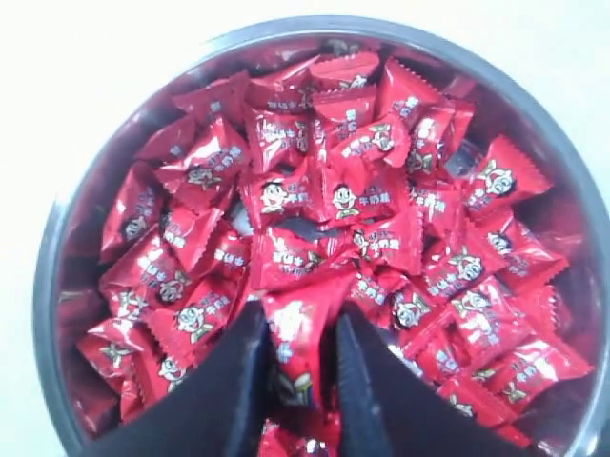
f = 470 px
Input: Looking at a transparency of this image from its reverse side, is the bowl at 566,419 to the left or right? Format: JSON
Output: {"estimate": "left"}
Input: Which side of the frame, right or left, holds the red candy at 136,209? Format: JSON
Output: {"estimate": "left"}
Input: If the gripper slid straight sideways into the red candy at 136,209, which side of the red candy at 136,209, as the camera sees it, would not take the hit, left or right? Format: JSON
Output: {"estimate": "left"}
Input: To move the bowl at 566,419 away from the middle of the image, do I slide it right or left? Format: JSON
Output: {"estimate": "right"}
